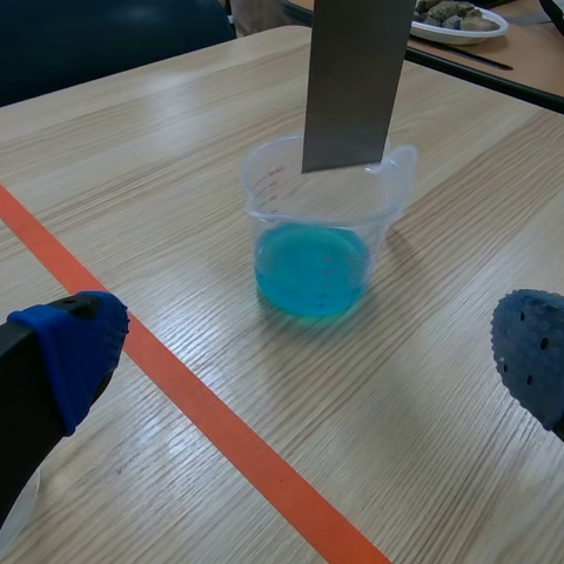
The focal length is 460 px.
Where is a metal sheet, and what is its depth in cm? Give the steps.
Position in the image: (360, 35)
Edges: (309, 82), (396, 89)
Apparent size = √((396 - 309)² + (89 - 82)²) = 87 px
True size ≈ 5.0 cm
Depth = focal length · true size / apparent size = 460 · 5.0 / 87 = 26.4 cm
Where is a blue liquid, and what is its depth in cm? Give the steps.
Position in the image: (310, 269)
Edges: (255, 265), (365, 275)
Apparent size = √((365 - 255)² + (275 - 265)²) = 110 px
True size ≈ 6.8 cm
Depth = focal length · true size / apparent size = 460 · 6.8 / 110 = 28.4 cm
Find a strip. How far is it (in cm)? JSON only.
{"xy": [319, 522], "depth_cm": 21.2}
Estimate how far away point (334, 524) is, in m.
0.21
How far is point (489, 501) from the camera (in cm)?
22.2
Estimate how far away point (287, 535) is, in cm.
20.9
